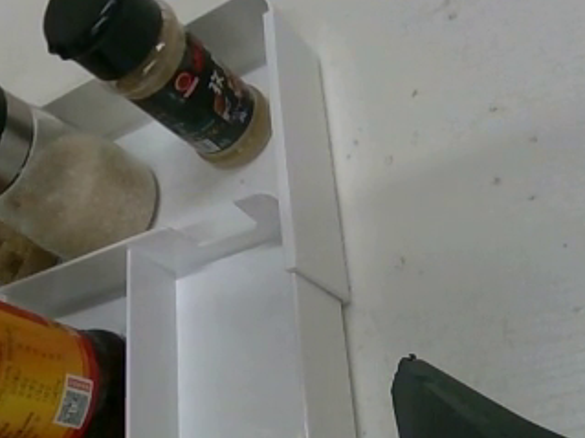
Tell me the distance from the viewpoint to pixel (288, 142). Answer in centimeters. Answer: 27.6 cm.
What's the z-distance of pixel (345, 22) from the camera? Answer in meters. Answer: 0.339 m.
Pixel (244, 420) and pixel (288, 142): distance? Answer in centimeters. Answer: 10.9 cm.
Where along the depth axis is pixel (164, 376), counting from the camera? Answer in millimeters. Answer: 294 mm.
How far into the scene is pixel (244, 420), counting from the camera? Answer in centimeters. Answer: 27.9 cm.
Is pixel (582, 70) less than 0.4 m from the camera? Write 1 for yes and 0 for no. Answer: 1
